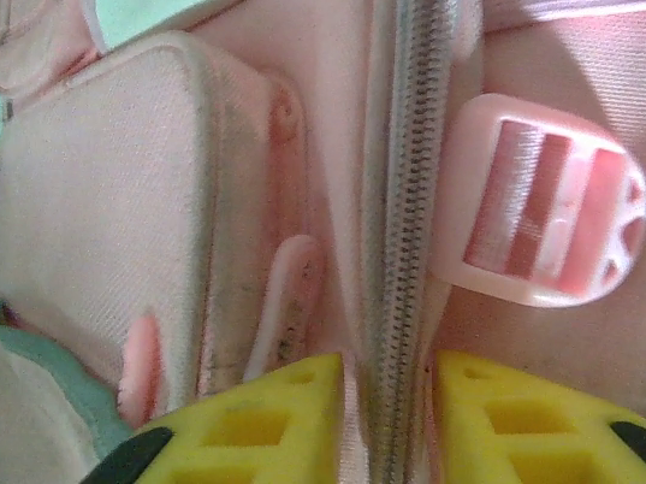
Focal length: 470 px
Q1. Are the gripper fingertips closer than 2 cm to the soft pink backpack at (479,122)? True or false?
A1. False.

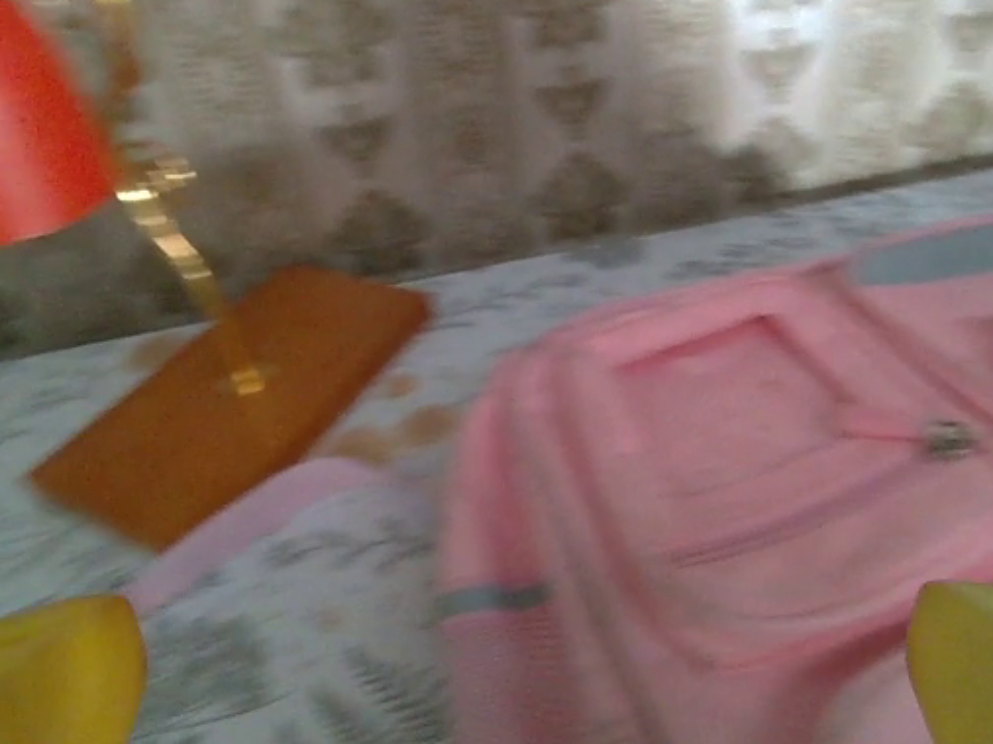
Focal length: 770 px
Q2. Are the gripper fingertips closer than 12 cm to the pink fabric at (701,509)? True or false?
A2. False.

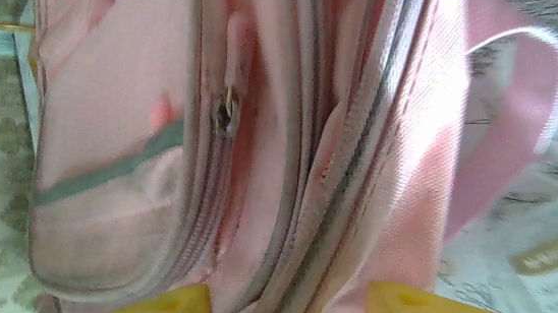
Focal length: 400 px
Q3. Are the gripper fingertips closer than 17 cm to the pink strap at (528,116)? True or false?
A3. True.

